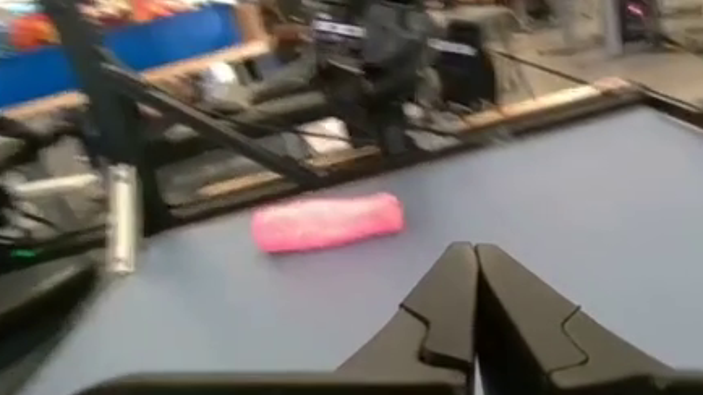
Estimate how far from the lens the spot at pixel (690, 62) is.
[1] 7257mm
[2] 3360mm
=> [2]
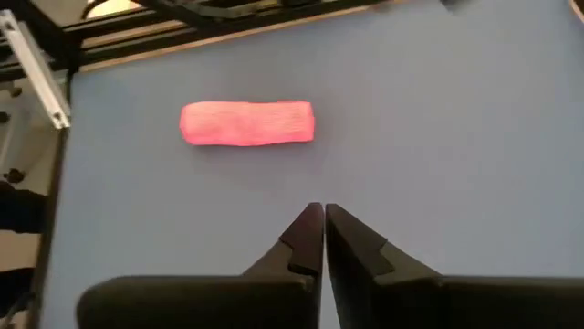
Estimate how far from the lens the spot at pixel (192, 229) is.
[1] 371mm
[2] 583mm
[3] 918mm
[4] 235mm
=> [1]
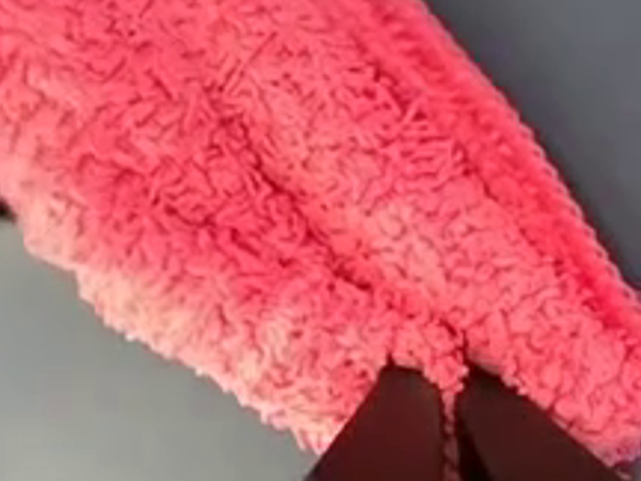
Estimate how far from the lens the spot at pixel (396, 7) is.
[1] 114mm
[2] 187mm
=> [1]
